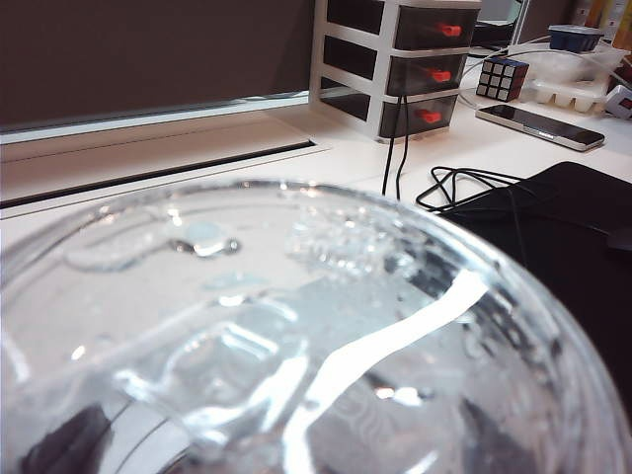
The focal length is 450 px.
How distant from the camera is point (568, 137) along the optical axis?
0.61 metres

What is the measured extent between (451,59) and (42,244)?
0.49 metres

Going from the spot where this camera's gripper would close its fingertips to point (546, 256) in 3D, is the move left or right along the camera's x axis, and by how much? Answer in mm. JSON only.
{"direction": "right", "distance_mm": 182}

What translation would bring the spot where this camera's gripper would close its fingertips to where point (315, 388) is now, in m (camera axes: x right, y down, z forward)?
(0.005, 0.037, 0.130)

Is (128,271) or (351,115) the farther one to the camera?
(351,115)

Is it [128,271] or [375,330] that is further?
[128,271]

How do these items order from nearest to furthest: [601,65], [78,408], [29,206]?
[78,408] < [29,206] < [601,65]

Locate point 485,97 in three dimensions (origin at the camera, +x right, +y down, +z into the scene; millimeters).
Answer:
(288, -253, 806)

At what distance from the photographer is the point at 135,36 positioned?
1.518 ft

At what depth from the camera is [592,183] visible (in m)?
0.49

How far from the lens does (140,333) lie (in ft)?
0.82

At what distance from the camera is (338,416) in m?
0.21

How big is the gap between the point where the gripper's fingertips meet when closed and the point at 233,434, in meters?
0.12

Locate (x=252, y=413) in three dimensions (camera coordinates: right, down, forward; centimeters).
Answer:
(-3.4, 8.2, 21.1)

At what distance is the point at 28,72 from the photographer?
42.0 centimetres

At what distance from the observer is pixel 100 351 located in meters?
0.24

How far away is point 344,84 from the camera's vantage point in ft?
1.94

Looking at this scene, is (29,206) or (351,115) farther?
(351,115)

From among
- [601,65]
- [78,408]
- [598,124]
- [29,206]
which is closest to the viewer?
[78,408]

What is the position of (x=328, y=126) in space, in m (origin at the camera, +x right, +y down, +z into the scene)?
(0.005, -0.145, 0.584)

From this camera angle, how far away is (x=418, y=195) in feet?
1.43

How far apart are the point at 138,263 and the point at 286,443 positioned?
0.17 meters

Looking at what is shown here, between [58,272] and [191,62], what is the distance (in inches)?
12.42

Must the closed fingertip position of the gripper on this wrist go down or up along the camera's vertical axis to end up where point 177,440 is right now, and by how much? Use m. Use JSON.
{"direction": "down", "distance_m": 0.050}

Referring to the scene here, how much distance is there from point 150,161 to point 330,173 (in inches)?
7.00

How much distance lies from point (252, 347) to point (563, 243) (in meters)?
0.27

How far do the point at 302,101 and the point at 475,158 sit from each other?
0.27 m
